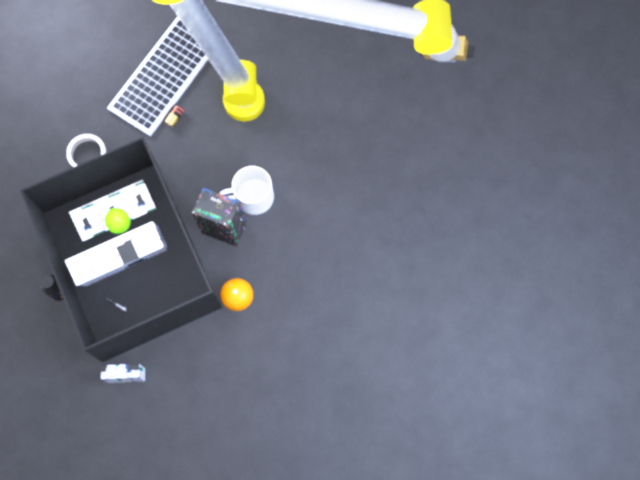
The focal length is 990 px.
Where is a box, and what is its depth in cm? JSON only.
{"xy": [123, 199], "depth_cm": 229.3}
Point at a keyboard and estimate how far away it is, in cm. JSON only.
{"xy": [160, 79], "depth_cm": 244.3}
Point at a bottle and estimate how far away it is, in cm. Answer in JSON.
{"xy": [51, 287], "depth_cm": 222.8}
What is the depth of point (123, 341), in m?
2.18
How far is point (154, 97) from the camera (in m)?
2.43
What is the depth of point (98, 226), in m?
2.29
